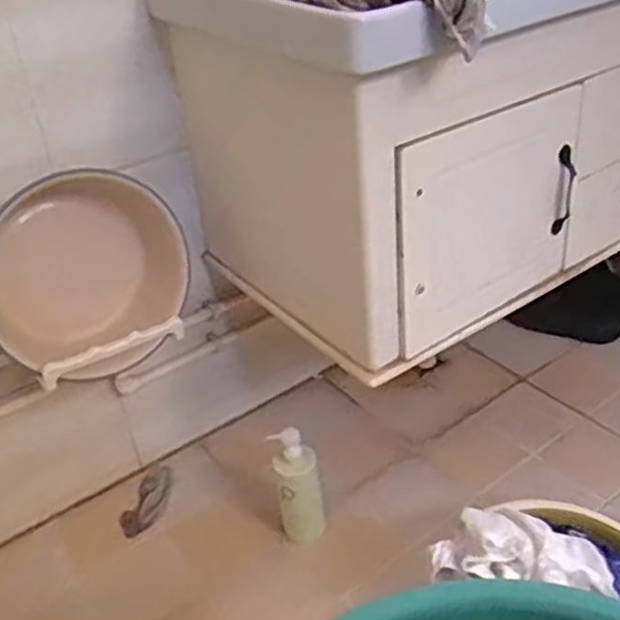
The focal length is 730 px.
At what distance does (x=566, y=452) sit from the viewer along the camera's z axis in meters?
1.339

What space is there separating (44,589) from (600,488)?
0.950 metres

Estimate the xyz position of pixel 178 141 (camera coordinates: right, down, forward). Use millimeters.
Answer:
(-199, -256, 1098)

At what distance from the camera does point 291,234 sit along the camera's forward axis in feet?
3.314

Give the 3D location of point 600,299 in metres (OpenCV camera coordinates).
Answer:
(0.688, -0.025, 1.715)

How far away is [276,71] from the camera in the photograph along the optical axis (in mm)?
816

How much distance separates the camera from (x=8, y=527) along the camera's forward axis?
1289mm

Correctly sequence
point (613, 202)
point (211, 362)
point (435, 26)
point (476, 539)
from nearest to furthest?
point (435, 26)
point (476, 539)
point (613, 202)
point (211, 362)

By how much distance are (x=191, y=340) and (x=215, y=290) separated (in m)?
0.113

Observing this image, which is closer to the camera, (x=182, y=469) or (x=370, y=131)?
(x=370, y=131)

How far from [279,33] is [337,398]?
2.896 ft

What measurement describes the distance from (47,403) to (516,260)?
2.557 ft

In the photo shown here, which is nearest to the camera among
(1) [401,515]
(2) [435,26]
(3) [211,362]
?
(2) [435,26]

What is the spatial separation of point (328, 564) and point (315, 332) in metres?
0.376

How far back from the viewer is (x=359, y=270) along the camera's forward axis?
942 mm

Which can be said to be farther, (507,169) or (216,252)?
(216,252)

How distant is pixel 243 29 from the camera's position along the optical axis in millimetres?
811

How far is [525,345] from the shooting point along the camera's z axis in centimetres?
157.6

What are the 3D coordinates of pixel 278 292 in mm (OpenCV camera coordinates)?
(-48, -27, 1108)

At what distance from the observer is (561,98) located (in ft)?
3.174

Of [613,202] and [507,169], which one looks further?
[613,202]

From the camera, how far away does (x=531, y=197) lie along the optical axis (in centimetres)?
103.0

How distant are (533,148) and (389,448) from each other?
27.69 inches
